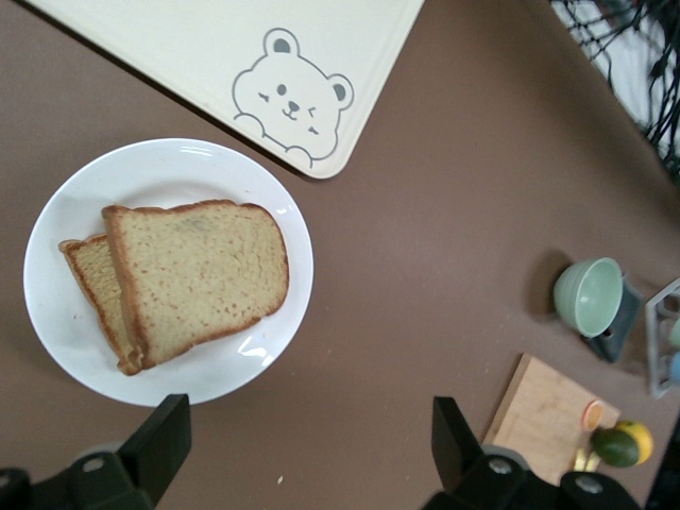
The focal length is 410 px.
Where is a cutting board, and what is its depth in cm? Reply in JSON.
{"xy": [537, 420], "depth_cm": 64.9}
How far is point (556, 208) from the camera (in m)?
0.623
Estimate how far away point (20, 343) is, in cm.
32.2
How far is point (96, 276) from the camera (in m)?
0.307
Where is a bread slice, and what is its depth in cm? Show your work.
Position in the image: (202, 268)
Edge pixels: (121, 288), (286, 255)
Apparent size = √((286 − 121)² + (288 − 255)²) = 168 px
True size ≈ 14.1 cm
Depth = focal length × true size / apparent size = 410 × 14.1 / 168 = 34.4 cm
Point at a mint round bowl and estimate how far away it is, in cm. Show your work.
Position in the image: (598, 286)
Edge pixels: (588, 259), (588, 337)
Apparent size = 337 − 259 = 78 px
True size ≈ 12.0 cm
Depth = focal length × true size / apparent size = 410 × 12.0 / 78 = 63.1 cm
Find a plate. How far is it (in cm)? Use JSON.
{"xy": [168, 172], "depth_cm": 33.6}
